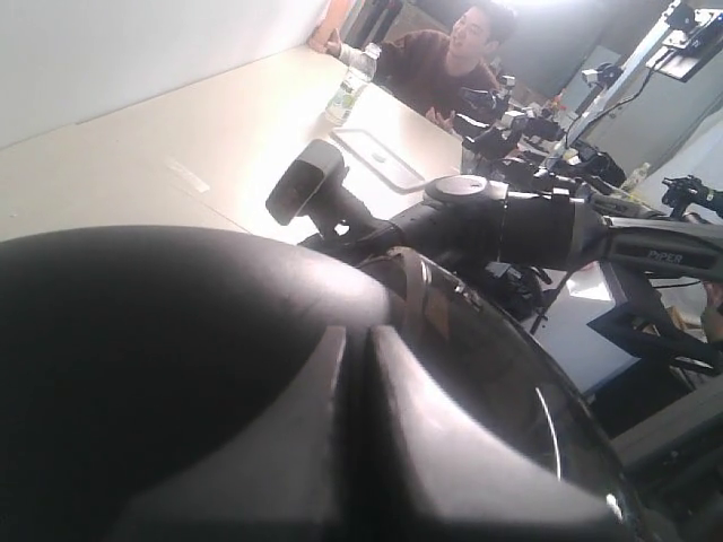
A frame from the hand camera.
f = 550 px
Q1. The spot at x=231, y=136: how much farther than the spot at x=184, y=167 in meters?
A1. Around 0.18 m

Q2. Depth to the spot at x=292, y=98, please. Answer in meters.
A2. Around 1.48 m

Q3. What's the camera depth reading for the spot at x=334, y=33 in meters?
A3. Around 1.94 m

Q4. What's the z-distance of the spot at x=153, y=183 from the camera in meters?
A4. Around 0.86 m

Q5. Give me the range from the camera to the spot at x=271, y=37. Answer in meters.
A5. Around 1.45 m

